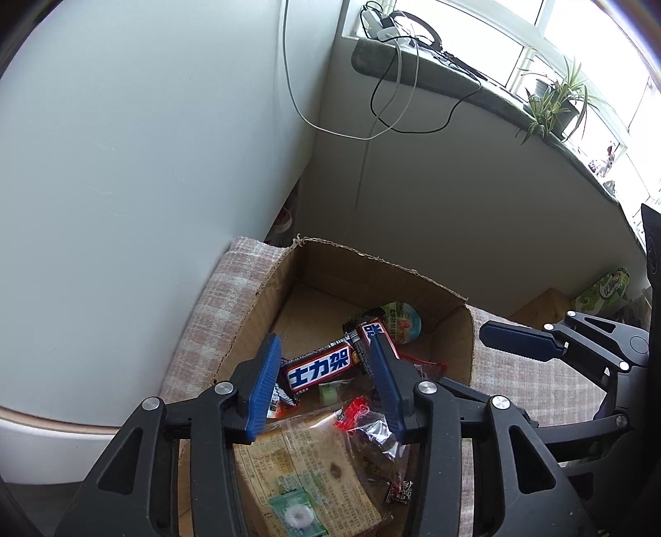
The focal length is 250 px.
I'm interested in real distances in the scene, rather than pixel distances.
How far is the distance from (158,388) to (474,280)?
34.49 inches

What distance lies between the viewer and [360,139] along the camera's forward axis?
1.638 ft

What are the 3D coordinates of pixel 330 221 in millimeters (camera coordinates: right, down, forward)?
(15, -153, 715)

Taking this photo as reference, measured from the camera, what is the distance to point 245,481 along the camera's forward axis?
0.124 m

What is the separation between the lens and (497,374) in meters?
0.233

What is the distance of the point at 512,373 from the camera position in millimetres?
236

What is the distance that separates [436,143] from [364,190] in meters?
0.215

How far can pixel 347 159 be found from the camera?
54.8cm

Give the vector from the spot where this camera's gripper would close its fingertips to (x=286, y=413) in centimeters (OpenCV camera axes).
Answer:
(-3.0, 7.1, 4.3)

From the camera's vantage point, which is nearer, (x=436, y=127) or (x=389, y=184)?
(x=436, y=127)

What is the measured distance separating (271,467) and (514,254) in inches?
31.75

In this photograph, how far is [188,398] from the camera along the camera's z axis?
178 mm

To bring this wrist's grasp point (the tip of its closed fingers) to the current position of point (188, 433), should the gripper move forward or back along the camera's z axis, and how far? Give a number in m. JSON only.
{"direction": "back", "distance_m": 0.069}

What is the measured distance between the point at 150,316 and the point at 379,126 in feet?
1.704

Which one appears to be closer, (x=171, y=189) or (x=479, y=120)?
(x=171, y=189)

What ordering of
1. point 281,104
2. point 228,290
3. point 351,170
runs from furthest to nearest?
point 351,170
point 281,104
point 228,290

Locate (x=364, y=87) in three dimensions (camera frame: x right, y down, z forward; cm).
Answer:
(7.8, -37.1, 40.0)

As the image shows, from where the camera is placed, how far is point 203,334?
8.32 inches

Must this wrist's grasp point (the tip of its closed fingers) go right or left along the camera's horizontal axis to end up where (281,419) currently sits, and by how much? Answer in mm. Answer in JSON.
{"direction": "left", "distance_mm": 33}

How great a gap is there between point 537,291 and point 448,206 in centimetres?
56.1

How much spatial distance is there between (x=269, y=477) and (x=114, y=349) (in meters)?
0.133

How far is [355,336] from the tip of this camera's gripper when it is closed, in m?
0.083

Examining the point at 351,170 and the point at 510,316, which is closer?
the point at 351,170

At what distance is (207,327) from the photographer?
0.706 ft

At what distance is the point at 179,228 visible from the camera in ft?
0.568

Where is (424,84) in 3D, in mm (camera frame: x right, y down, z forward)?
(192, -370, 363)

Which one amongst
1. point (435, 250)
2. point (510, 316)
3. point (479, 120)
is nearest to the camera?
point (479, 120)
